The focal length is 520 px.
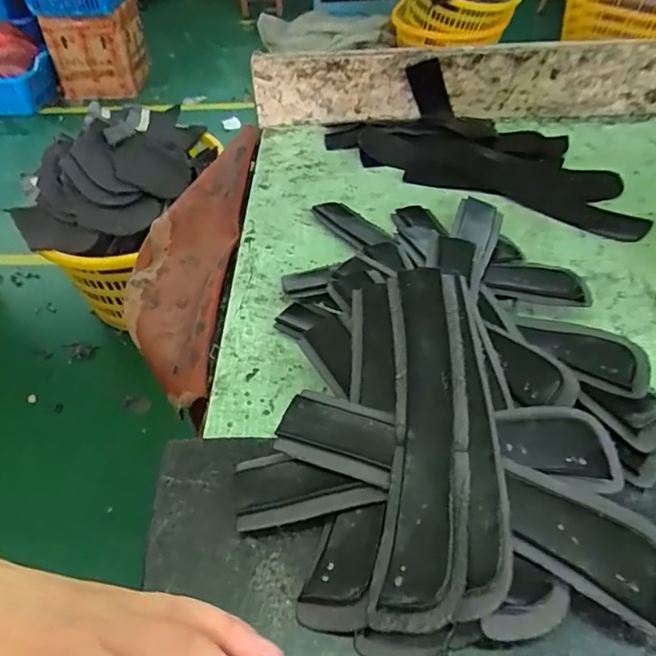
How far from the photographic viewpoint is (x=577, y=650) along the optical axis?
0.211m

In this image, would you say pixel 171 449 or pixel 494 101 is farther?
pixel 494 101

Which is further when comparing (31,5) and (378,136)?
(31,5)

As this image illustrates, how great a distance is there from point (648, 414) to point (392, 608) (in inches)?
6.47

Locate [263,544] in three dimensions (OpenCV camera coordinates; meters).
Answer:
(-0.030, 0.101, 0.243)

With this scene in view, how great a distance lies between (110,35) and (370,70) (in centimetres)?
207.9

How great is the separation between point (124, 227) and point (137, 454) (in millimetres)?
496

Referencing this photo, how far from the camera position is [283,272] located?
0.404m

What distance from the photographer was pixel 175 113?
1.467 metres

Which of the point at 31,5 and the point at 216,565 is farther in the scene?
the point at 31,5

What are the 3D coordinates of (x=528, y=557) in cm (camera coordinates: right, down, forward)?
(8.4, 9.7, 22.1)

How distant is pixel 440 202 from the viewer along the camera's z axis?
17.60 inches

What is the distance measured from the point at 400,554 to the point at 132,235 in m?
1.079

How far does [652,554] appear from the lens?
212 mm

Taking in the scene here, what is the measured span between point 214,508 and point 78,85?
258.5 cm

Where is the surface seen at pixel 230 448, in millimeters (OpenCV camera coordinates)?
(-52, 64, 277)

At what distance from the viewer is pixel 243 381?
33.5cm

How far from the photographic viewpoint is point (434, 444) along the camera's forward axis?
0.773ft

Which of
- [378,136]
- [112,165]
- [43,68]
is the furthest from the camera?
[43,68]

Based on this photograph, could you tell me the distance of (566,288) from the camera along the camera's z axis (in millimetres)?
356

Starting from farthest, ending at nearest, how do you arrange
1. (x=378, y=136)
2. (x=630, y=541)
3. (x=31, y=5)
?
(x=31, y=5) > (x=378, y=136) > (x=630, y=541)

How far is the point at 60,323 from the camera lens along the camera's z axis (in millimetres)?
1368

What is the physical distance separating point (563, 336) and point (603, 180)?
0.223 meters
